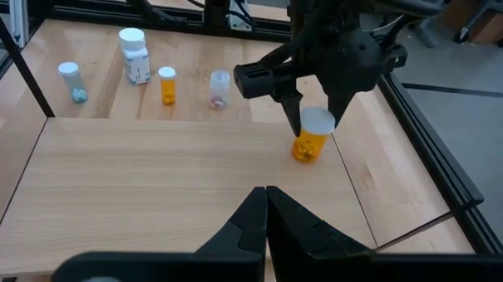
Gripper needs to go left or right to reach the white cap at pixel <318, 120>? Right.
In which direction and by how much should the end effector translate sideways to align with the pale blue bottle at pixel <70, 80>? Left by 27 cm.
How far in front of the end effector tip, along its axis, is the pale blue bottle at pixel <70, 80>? About 32 cm.
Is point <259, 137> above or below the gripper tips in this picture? Above.
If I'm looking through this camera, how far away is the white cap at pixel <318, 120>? About 33 cm.
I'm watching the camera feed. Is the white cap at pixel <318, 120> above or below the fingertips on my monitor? Above.
